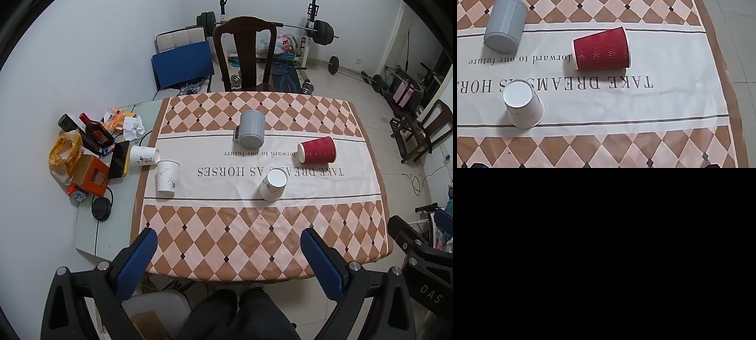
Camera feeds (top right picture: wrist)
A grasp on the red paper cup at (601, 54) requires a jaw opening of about 10.6 centimetres.
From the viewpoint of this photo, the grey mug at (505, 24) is 48.4 centimetres away.
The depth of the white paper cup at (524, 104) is 40.9 centimetres.
